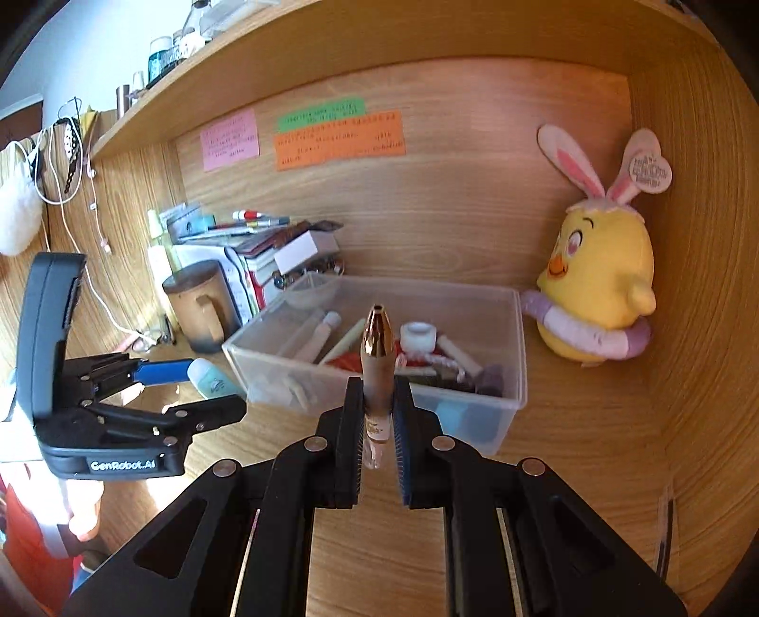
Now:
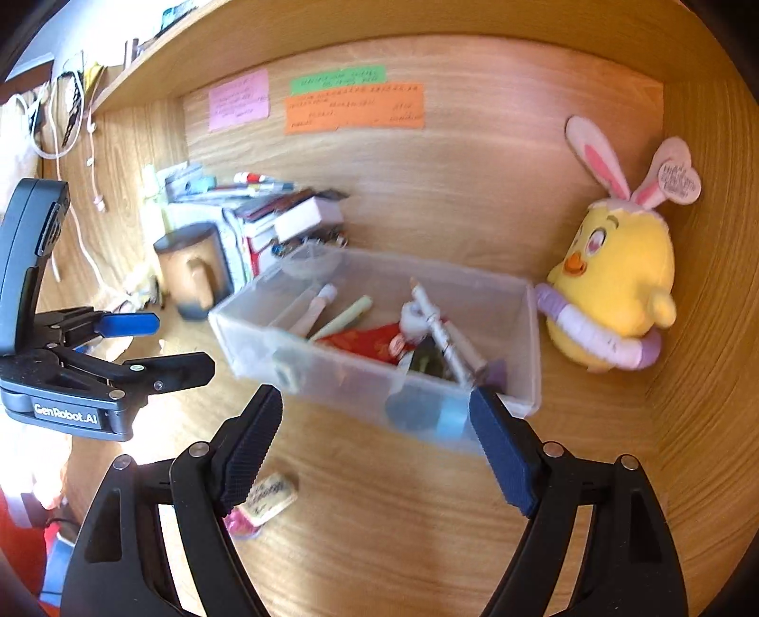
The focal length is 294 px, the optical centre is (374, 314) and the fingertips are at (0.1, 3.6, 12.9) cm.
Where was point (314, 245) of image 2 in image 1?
[313, 275]
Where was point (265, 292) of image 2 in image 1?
[272, 322]
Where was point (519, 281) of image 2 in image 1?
[506, 290]
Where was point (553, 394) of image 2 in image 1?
[550, 392]
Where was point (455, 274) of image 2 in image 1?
[447, 290]
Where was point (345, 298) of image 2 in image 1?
[347, 322]
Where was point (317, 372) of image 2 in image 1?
[326, 393]
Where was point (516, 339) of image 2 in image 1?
[509, 344]
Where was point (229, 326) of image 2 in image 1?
[242, 357]
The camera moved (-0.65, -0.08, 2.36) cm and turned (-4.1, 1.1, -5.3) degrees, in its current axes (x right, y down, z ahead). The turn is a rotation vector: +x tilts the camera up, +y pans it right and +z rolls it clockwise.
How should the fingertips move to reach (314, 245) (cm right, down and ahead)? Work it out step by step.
In image 1: (313, 275)
Lens distortion: small
Without the rotation = (313, 275) rotated by (4.1, -1.1, 5.3) degrees = (311, 247)
Parallax in x = 311 - 314 = -3 px, too small to triangulate
Depth by eye: about 34.2 cm
Right of the camera: about -7.2 cm
Down from the camera: about -8.4 cm
From the fingertips = (right, down, depth) - fingertips = (-7.2, -8.4, 34.2) - (0.1, 3.6, 12.9) = (-7.3, -12.0, 21.3) cm
Between the fingers? no
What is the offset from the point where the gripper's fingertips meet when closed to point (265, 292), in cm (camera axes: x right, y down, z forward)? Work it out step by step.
In image 1: (272, 322)
Lens distortion: small
Without the rotation = (272, 322) rotated by (4.1, -1.1, 5.3) degrees = (266, 291)
Parallax in x = 266 - 265 = 1 px, too small to triangulate
Depth by eye: about 28.6 cm
Right of the camera: about -11.2 cm
Down from the camera: about -2.3 cm
From the fingertips = (right, down, depth) - fingertips = (-11.2, -2.3, 28.6) - (0.1, 3.6, 12.9) = (-11.3, -5.9, 15.7) cm
Between the fingers? no
